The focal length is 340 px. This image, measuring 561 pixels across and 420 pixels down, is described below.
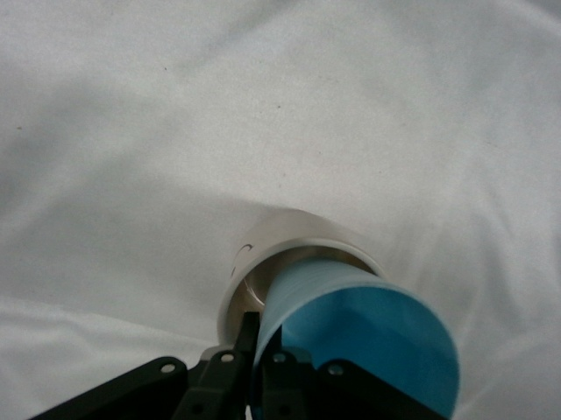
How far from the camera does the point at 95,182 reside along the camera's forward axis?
232mm

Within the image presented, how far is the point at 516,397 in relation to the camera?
301mm

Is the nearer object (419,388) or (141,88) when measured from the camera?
(419,388)

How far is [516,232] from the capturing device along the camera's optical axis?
267 mm

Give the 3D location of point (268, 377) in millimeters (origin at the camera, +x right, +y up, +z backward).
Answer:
(-5, -51, -106)

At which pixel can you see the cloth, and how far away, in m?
(176, 131), 0.229 m

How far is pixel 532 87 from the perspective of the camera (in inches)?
9.58

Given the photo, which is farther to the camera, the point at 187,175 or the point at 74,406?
the point at 187,175

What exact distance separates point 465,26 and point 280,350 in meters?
0.243

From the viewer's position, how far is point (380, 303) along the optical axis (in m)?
0.187

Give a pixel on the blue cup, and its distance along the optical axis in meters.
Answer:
(351, 323), 0.199 meters

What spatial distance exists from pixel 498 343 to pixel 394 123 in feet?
0.686

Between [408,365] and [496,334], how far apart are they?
0.174 m

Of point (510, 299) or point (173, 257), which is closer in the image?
point (173, 257)

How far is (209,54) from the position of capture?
221 mm

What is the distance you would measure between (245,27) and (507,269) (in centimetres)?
27.1

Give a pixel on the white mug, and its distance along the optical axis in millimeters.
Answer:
[272,240], 222 millimeters

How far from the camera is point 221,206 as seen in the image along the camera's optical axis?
9.55 inches

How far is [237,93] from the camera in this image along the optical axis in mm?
228

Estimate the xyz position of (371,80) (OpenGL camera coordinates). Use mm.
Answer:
(61, 92, -233)
